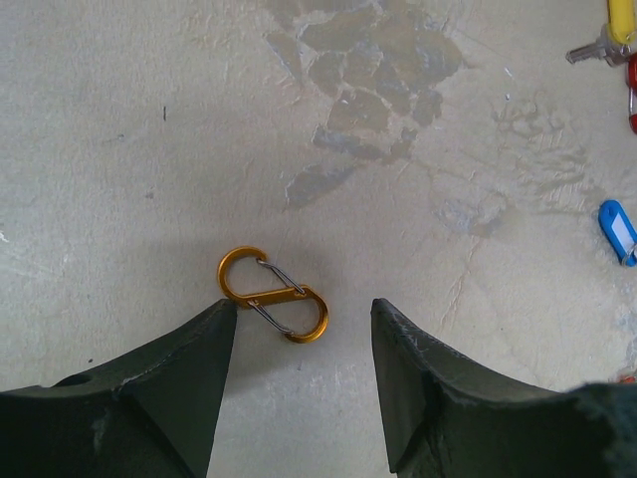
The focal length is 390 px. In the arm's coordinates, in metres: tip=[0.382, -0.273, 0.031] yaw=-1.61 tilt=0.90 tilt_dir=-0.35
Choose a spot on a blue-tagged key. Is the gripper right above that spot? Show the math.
Blue-tagged key: at (615, 224)
Where the gripper would land: (290, 302)
Error right in the image ≈ 0.204 m
Error up in the image ≈ 0.036 m
Image right, in the arm's axes = (cos(yaw), sin(yaw)) = (cos(-1.61), sin(-1.61)) = (-0.039, -0.999)
Image up, in the arm's axes = (-sin(yaw), cos(yaw)) = (0.999, -0.039)
Move = error right × image right + error up × image up = 0.204 × (-0.039, -0.999) + 0.036 × (0.999, -0.039) = (0.028, -0.205) m
Goal = tip + move = (0.382, -0.273) + (0.028, -0.205) = (0.410, -0.478) m
Length of the move = √(0.028² + (-0.205)²) = 0.207 m
Lined up (within 0.02 m)? 0.207 ≥ 0.02, so no
